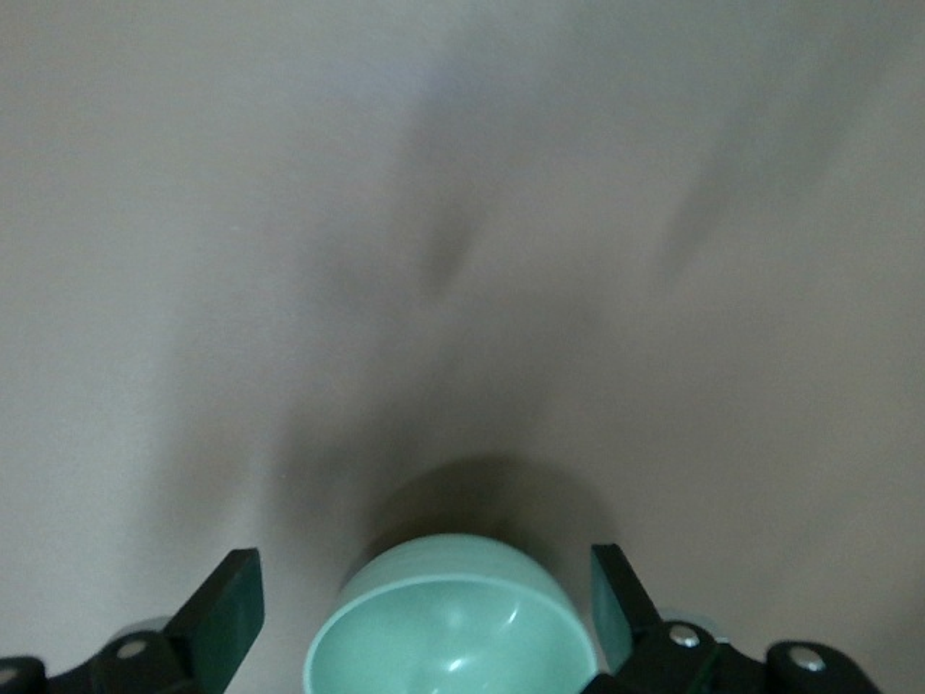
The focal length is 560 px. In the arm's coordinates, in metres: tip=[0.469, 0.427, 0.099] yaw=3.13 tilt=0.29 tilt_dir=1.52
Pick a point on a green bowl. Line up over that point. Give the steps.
Green bowl: at (451, 613)
Spot straight below the gripper: (442, 388)
Gap right in the picture ≈ 0.003 m
Gap up in the picture ≈ -0.130 m
Picture right, in the arm's axes = (cos(yaw), sin(yaw)) = (cos(3.13), sin(3.13)) = (-1.000, 0.012)
Picture up, in the arm's axes = (-sin(yaw), cos(yaw)) = (-0.012, -1.000)
Move = gap right · picture right + gap up · picture up = 0.003 · (-1.000, 0.012) + (-0.130) · (-0.012, -1.000) = (-0.001, 0.130) m
New position = tip + move = (0.469, 0.427) + (-0.001, 0.130) = (0.468, 0.557) m
Length of the move = √((-0.001)² + 0.130²) = 0.130 m
Lined up before moving (within 0.02 m)? 0.130 ≥ 0.02, so no
